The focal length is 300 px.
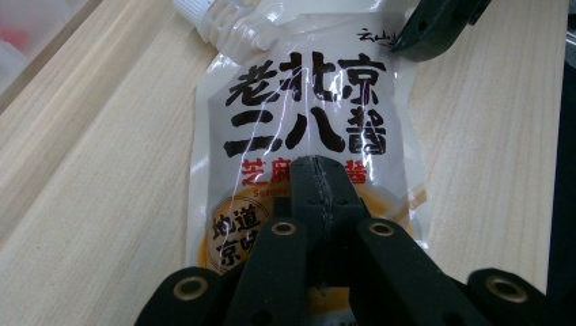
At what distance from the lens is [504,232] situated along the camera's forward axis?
0.388ft

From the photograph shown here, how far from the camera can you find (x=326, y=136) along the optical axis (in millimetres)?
94

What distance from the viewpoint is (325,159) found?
88 mm

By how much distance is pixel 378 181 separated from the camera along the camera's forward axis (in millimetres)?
92

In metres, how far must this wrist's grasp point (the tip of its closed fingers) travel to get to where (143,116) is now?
0.072

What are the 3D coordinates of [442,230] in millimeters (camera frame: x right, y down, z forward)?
(61, 27, 116)

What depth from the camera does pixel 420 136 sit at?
0.127 meters

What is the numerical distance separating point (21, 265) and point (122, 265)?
3.2 cm

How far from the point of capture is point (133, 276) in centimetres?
10.0

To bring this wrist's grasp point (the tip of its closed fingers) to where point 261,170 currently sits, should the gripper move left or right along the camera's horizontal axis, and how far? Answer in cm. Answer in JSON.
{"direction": "left", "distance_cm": 1.8}

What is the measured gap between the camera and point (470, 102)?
135mm

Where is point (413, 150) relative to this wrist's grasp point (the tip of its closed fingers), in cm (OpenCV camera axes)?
(4.4, -1.3, 1.1)

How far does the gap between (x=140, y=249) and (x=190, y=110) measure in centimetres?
5.5

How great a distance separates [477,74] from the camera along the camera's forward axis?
141 millimetres

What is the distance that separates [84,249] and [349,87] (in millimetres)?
107

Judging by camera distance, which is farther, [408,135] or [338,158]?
[408,135]

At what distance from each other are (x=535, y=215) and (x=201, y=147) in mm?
140

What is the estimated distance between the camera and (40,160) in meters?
0.107

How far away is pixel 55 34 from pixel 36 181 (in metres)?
0.058

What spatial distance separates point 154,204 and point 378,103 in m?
0.089

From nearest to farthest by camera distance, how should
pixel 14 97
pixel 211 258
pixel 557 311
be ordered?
pixel 557 311 → pixel 211 258 → pixel 14 97

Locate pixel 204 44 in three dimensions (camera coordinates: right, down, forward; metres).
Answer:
(-0.037, -0.052, 0.129)

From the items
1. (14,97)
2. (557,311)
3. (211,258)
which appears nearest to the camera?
(557,311)

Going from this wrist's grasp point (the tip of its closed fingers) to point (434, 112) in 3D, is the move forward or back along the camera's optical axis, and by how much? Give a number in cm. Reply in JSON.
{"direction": "forward", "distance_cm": 1.8}

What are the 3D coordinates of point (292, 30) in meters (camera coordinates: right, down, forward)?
(0.002, -0.050, 0.110)

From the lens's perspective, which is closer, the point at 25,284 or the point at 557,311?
the point at 557,311

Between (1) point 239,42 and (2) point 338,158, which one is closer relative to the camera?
(2) point 338,158
